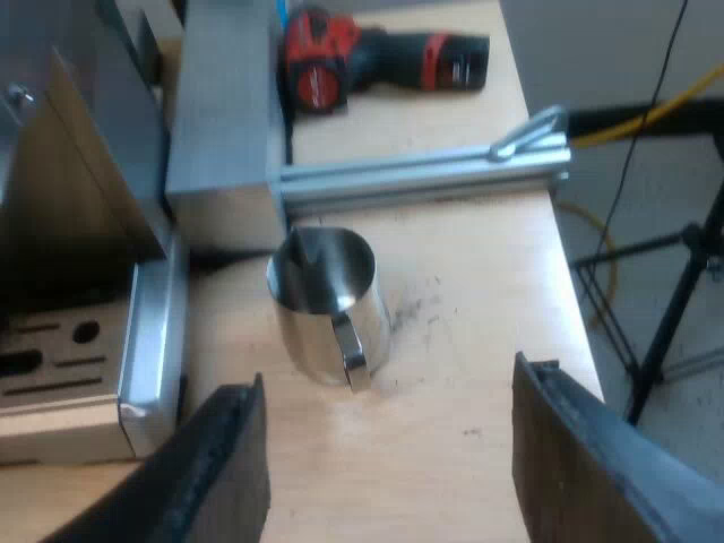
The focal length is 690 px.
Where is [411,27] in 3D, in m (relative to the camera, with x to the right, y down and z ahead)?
(0.042, -0.273, 0.740)

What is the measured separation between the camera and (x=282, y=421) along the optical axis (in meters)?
0.489

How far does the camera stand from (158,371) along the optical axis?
0.461m

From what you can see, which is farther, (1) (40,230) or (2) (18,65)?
(1) (40,230)

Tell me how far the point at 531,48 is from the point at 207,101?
1.035 metres

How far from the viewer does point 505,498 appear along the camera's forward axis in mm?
442

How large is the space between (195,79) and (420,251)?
0.243 metres

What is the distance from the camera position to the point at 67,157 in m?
0.439

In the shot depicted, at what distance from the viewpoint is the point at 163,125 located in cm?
55.5

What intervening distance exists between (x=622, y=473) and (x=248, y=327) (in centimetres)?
46.9

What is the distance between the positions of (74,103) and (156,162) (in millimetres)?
113

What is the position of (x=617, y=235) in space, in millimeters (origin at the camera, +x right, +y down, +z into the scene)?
(517, -102, 1467)

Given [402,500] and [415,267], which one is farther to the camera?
[415,267]

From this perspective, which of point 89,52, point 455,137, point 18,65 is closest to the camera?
point 18,65

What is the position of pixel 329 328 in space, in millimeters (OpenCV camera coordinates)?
(-27, 28, 438)

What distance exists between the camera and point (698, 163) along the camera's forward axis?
1.559m

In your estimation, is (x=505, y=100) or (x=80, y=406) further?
(x=505, y=100)

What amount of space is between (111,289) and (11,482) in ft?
0.487

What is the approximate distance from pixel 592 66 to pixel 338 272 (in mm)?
1186

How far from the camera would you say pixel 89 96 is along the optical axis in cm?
42.6

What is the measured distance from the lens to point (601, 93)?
1.527 metres

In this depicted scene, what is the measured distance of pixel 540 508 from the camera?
11.5cm

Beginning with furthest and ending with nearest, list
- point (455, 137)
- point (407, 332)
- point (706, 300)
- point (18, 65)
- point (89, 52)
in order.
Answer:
point (706, 300) → point (455, 137) → point (407, 332) → point (89, 52) → point (18, 65)
